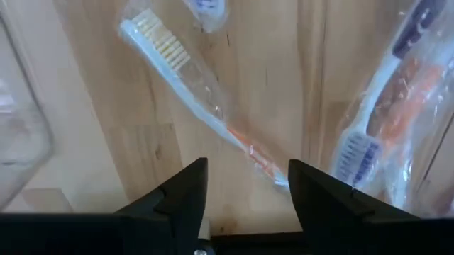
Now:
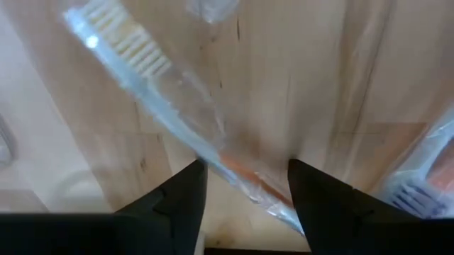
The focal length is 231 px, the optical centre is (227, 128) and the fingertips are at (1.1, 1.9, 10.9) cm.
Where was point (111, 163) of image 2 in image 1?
[131, 155]
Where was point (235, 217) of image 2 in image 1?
[236, 198]
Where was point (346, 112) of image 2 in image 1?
[310, 94]
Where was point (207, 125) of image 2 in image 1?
[216, 107]
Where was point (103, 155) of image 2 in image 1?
[126, 148]
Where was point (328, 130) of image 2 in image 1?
[300, 110]
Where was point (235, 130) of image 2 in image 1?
[234, 112]
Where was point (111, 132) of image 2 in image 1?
[134, 125]
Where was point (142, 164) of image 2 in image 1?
[157, 152]
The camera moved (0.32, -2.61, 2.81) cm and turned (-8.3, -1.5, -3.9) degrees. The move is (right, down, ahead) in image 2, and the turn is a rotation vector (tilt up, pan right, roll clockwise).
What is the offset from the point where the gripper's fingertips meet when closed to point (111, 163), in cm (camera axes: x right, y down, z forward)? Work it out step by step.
Same point in image 1: (131, 155)
Lens distortion: small
Without the rotation = (131, 155) rotated by (8.3, 1.5, 3.9) degrees = (138, 115)
Shift in y = 115 - 163 = -48 px
Pixels from centre = 115 - 128 = -13 px
Depth = (focal length * move down - pixels from centre * move ahead) / shift = (231 * (-2.61) - (-13) * 2.81) / (-48) = (-602.91 - (-36.53)) / (-48) = -566.38 / (-48) = 11.8 cm
Right of the camera = (x - centre x) * depth / focal length = (111 - 227) * 11.8 / 231 = -5.9 cm
Down from the camera = (y - centre y) * depth / focal length = (163 - 128) * 11.8 / 231 = 1.8 cm
From the fingertips = (right, down, depth) - fingertips = (-5.9, 1.8, 11.8) - (1.1, 1.9, 10.9) = (-7.0, -0.1, 0.9) cm
Would closing now pinch that exact spot? no
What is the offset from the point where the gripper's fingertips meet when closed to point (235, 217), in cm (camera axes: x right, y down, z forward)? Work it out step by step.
Same point in image 1: (236, 198)
Lens distortion: small
Without the rotation = (236, 198) rotated by (8.3, 1.5, 3.9) degrees = (238, 163)
Shift in y = 163 - 217 = -54 px
Pixels from centre = 163 - 128 = 35 px
Depth = (focal length * move down - pixels from centre * move ahead) / shift = (231 * (-2.61) - 35 * 2.81) / (-54) = (-602.91 - 98.35) / (-54) = -701.26 / (-54) = 13.0 cm
Right of the camera = (x - centre x) * depth / focal length = (235 - 227) * 13.0 / 231 = 0.5 cm
Down from the camera = (y - centre y) * depth / focal length = (217 - 128) * 13.0 / 231 = 5.0 cm
From the fingertips = (right, down, depth) - fingertips = (0.5, 5.0, 13.0) - (1.1, 1.9, 10.9) = (-0.6, 3.1, 2.1) cm
Would closing now pinch that exact spot? no
